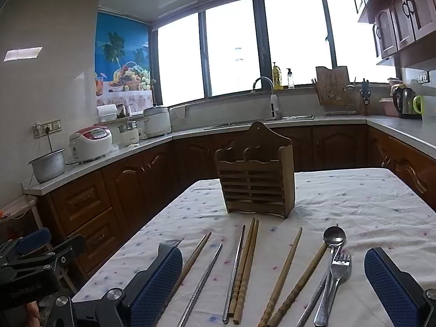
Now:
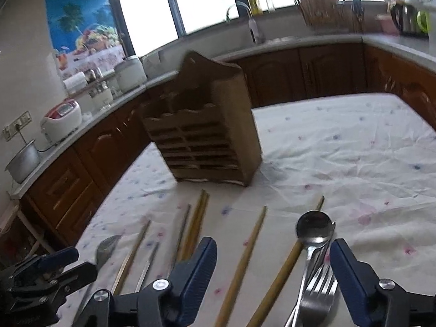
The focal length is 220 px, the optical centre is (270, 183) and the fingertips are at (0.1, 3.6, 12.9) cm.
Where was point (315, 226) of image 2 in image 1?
[335, 232]
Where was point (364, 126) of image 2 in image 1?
[363, 188]
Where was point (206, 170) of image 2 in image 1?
[257, 204]
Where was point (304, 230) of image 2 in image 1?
[329, 234]
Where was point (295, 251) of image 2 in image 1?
[323, 247]
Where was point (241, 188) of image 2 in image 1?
[282, 219]
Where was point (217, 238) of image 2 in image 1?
[268, 243]
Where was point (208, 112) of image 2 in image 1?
[271, 165]
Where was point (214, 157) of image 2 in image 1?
[267, 195]
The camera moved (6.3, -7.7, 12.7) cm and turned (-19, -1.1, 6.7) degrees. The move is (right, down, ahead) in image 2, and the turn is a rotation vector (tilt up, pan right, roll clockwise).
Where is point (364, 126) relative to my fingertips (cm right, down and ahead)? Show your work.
Match in image 1: (363, 188)
Lens distortion: too large to triangulate
Depth by eye ≈ 31.2 cm
Right of the camera ≈ 14.6 cm
Down from the camera ≈ -8.8 cm
From the fingertips = (right, down, depth) − fingertips = (14.6, -8.8, 31.2) − (0.1, 3.6, 12.9) = (14.5, -12.4, 18.3) cm
Is that point where the fingertips would close? no
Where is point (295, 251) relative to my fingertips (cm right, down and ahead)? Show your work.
Match in image 1: (323, 247)
Lens distortion: small
Without the rotation = (323, 247) rotated by (19, 1.1, -6.7) degrees = (328, 166)
Parallax in y = 166 − 251 = -85 px
Pixels from centre = 166 − 183 = -17 px
Depth = (focal length × move down − pixels from centre × move ahead) / parallax = (220 × (-7.7) − (-17) × 12.7) / (-85) = (-1694 − (-215.9)) / (-85) = -1478.1 / (-85) = 17.4 cm
Right of the camera ≈ 2.0 cm
Down from the camera ≈ 5.6 cm
From the fingertips = (right, down, depth) − fingertips = (2.0, 5.6, 17.4) − (0.1, 3.6, 12.9) = (1.9, 2.0, 4.5) cm
Is that point where the fingertips would close? no
